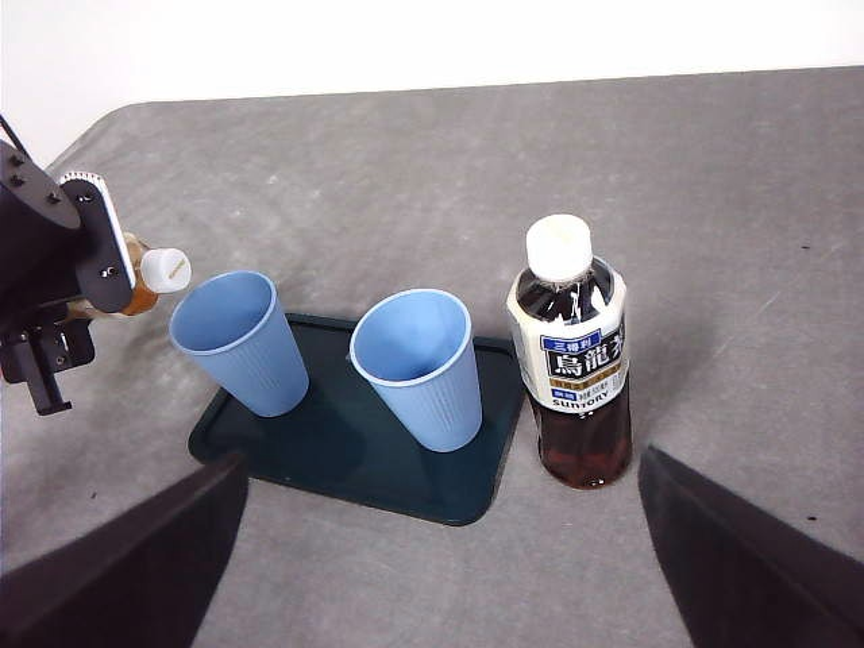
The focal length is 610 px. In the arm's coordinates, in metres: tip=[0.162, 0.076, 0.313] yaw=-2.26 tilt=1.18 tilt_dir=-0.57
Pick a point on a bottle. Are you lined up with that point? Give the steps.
Bottle: pixel (564, 303)
Going straight down, the gripper lands: below the picture
Offset right in the picture ≈ 0.030 m
Offset up in the picture ≈ 0.153 m
Picture right, in the arm's axes = (cos(yaw), sin(yaw)) = (cos(-2.26), sin(-2.26)) = (-0.636, -0.772)
Picture up, in the arm's axes = (-sin(yaw), cos(yaw)) = (0.772, -0.636)
Move = offset right * picture right + offset up * picture up = 0.030 * (-0.636, -0.772) + 0.153 * (0.772, -0.636) = (0.099, -0.120) m
Target = tip + move = (0.162, 0.076) + (0.099, -0.120) = (0.261, -0.044) m
Distance to move = sqrt(0.099^2 + (-0.120)^2) = 0.156 m
Lined up (within 0.02 m)? 0.156 >= 0.02, so no
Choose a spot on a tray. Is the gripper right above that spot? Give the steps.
Tray: pixel (340, 446)
Going straight down, the gripper lands: below the picture
Offset right in the picture ≈ -0.159 m
Offset up in the picture ≈ 0.206 m
Picture right, in the arm's axes = (cos(yaw), sin(yaw)) = (cos(-2.26), sin(-2.26)) = (-0.636, -0.772)
Picture up, in the arm's axes = (-sin(yaw), cos(yaw)) = (0.772, -0.636)
Move = offset right * picture right + offset up * picture up = -0.159 * (-0.636, -0.772) + 0.206 * (0.772, -0.636) = (0.260, -0.008) m
Target = tip + move = (0.162, 0.076) + (0.260, -0.008) = (0.422, 0.068) m
Distance to move = sqrt(0.260^2 + (-0.008)^2) = 0.260 m
Lined up (within 0.02 m)? 0.260 >= 0.02, so no
